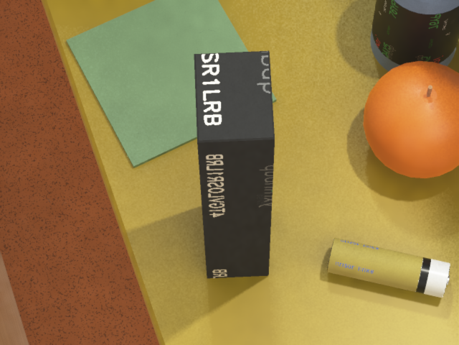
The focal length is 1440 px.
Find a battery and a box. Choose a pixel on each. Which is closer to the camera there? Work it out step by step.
Battery: at (389, 267), depth ≈ 84.5 cm
Box: at (235, 160), depth ≈ 70.9 cm
Comparison: 70.9 < 84.5
Answer: box
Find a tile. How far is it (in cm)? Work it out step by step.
Pixel: (153, 70)
Edge pixels: (100, 106), (237, 32)
Apparent span = √((237 - 100)² + (106 - 32)²) = 156 px
Physical span ≈ 10.0 cm
Distance from the camera = focal length · physical span / apparent span = 1440 · 10.0 / 156 = 92.3 cm
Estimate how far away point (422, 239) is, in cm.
87.4
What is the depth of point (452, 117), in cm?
83.9
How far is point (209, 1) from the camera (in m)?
0.939
